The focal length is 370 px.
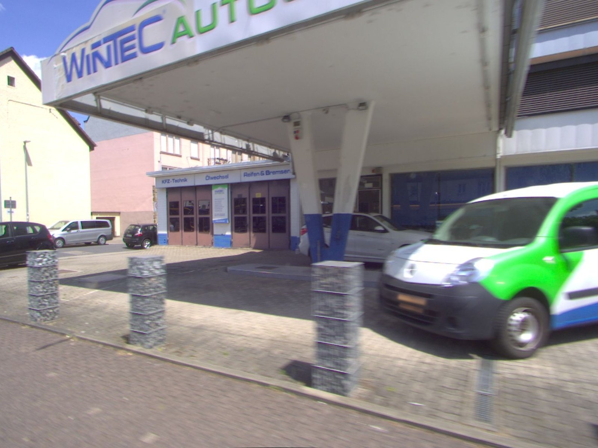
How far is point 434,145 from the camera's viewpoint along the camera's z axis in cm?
1269

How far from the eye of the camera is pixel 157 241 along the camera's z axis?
23.7 meters

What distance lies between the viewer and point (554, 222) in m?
4.02

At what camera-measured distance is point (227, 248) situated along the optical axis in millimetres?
18296

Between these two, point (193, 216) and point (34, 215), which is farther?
point (34, 215)

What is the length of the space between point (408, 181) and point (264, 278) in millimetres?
7468

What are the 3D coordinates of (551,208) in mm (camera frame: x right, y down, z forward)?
(2713, -162, 4144)

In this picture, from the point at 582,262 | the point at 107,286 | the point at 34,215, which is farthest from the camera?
the point at 34,215

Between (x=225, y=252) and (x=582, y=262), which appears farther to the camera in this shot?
(x=225, y=252)

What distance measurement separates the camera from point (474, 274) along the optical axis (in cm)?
390

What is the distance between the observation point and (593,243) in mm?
3923

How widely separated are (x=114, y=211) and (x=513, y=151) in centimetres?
3642

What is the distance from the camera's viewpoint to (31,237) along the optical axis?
1211 cm

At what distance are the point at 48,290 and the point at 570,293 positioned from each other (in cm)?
658

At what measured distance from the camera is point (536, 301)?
3.83 m

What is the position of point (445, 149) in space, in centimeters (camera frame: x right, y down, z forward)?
(482, -238, 1257)

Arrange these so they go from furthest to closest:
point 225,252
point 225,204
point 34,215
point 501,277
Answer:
point 34,215 > point 225,204 > point 225,252 > point 501,277

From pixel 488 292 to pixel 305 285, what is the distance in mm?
4923

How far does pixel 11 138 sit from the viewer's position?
2425 cm

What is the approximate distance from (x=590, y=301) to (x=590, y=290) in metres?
0.13

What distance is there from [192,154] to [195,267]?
3162 centimetres

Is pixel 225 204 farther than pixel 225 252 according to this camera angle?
Yes

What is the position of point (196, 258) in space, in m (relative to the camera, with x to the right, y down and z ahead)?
(-4.04, 1.32, 14.18)
